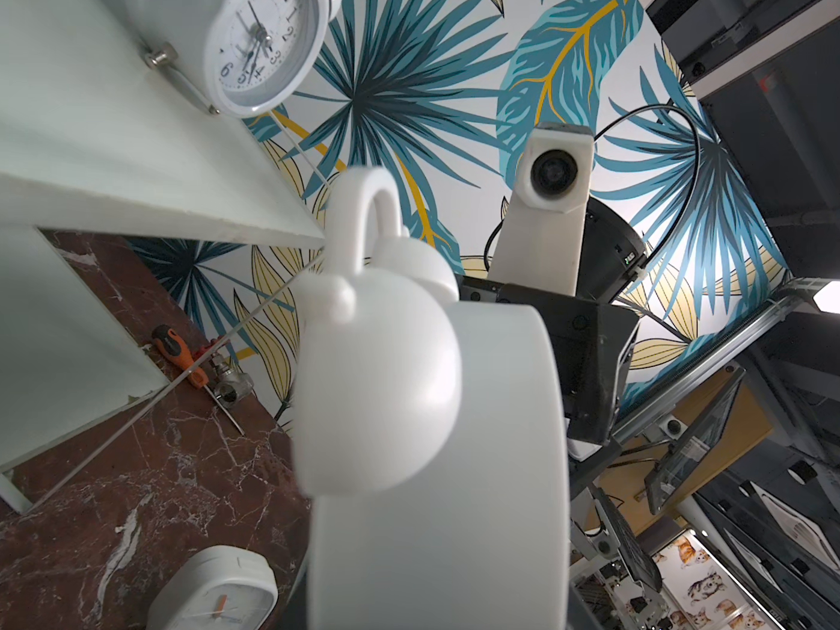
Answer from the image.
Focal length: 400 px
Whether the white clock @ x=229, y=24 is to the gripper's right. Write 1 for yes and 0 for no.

0

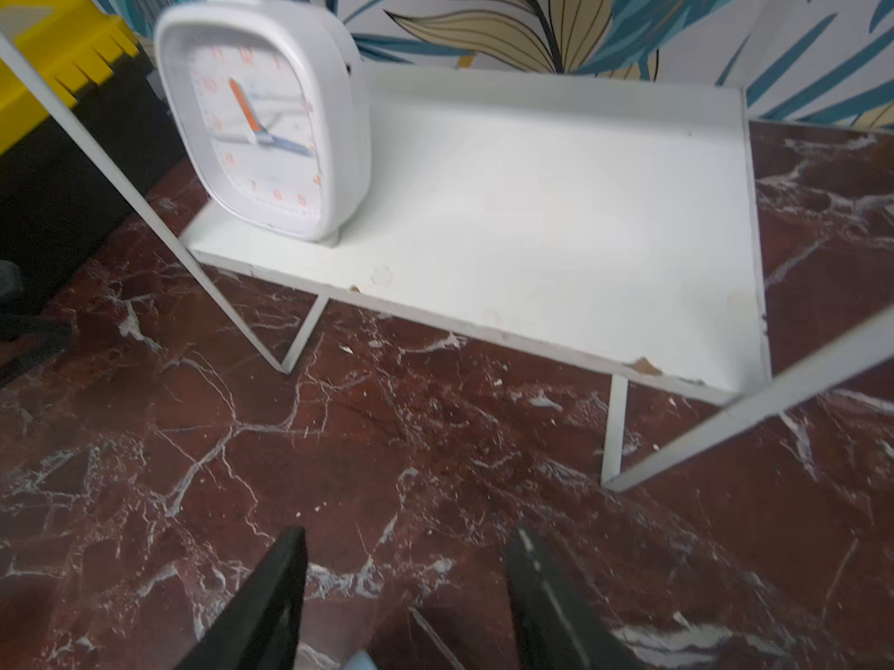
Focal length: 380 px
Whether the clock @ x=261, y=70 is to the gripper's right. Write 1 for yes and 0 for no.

0

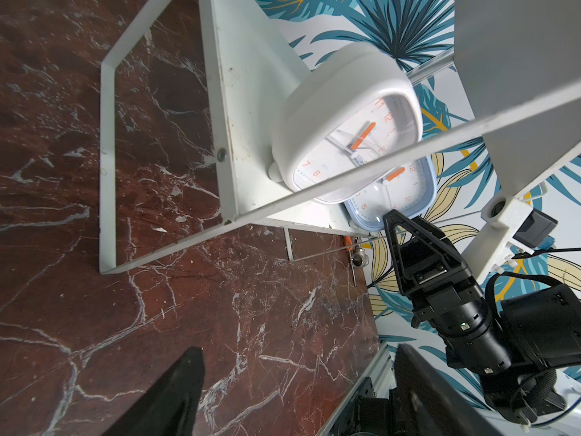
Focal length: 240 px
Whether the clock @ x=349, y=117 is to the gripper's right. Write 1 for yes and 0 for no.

1

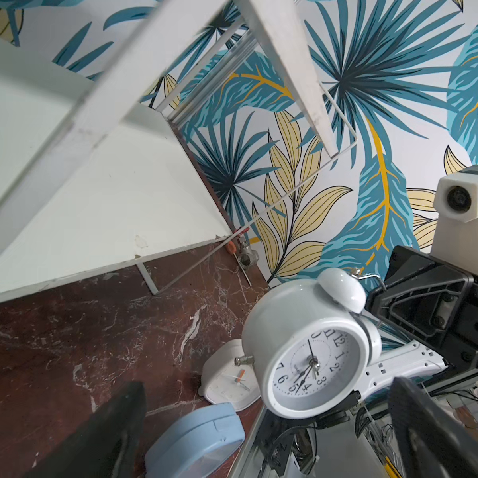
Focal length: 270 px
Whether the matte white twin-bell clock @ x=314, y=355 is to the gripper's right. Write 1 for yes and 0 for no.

1

